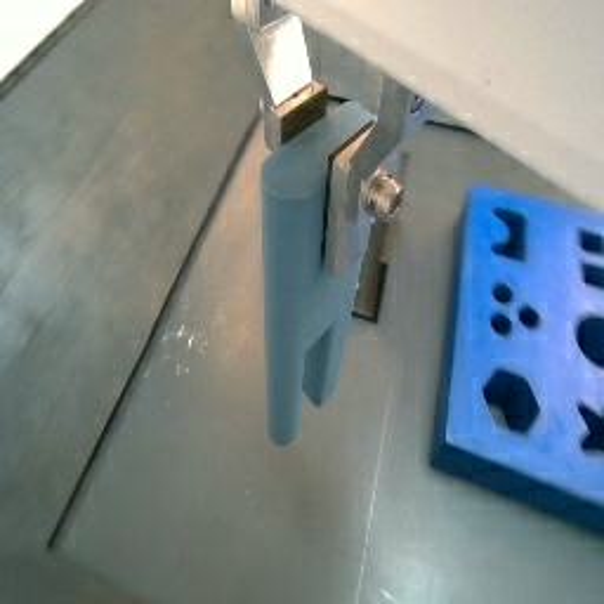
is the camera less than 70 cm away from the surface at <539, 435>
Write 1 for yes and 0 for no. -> 1
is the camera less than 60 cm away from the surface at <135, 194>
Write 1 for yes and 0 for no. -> 1
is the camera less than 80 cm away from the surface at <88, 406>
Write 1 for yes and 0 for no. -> 1
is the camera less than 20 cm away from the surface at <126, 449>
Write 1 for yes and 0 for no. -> 0
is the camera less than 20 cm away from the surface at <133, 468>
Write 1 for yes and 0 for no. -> 0
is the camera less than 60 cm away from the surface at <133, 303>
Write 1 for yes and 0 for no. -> 1
